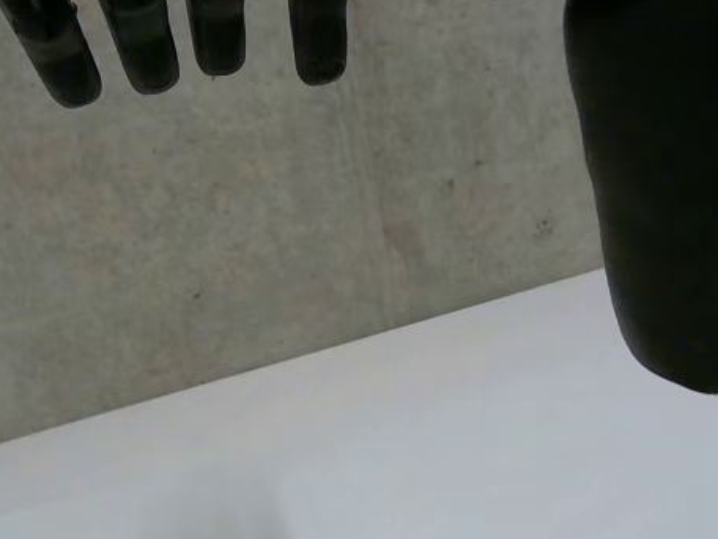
**what depth is the point at (397, 390) at
No need to be exact.**
approx. 58 cm

**what depth is the point at (580, 402) at
No need to be exact.**
approx. 50 cm

**what depth is the point at (249, 223) at
No need to be exact.**
approx. 67 cm

